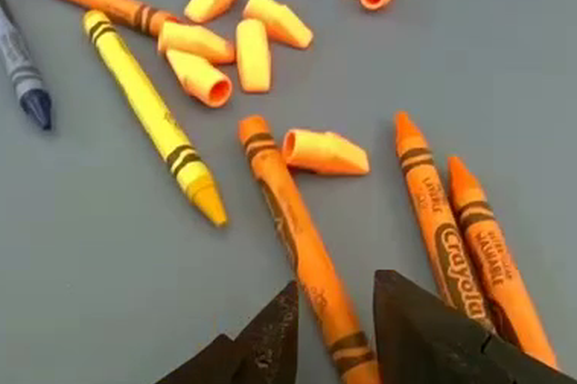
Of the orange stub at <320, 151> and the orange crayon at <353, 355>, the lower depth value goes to the orange crayon.
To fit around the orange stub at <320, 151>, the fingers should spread 1 cm.
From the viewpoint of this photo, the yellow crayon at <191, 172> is 13 cm away.
